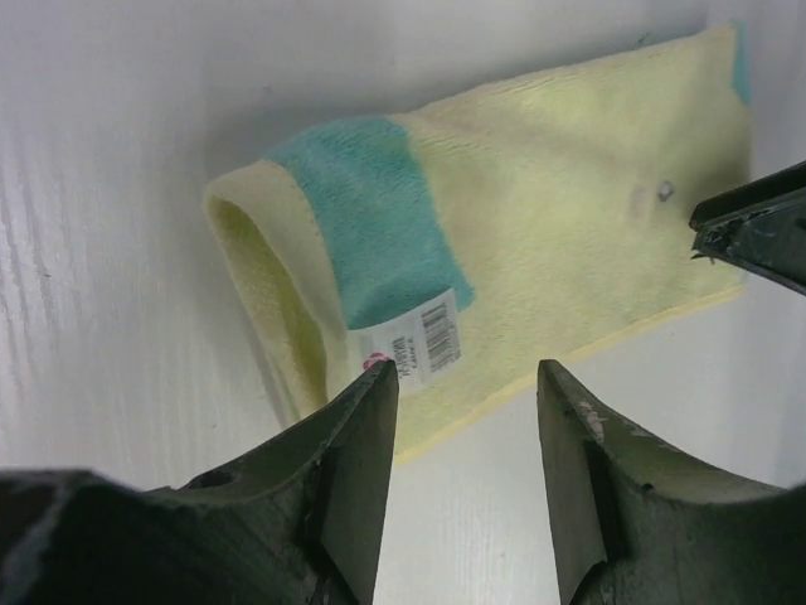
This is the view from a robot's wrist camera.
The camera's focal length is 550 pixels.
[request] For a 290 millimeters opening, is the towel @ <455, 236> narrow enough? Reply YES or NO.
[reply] YES
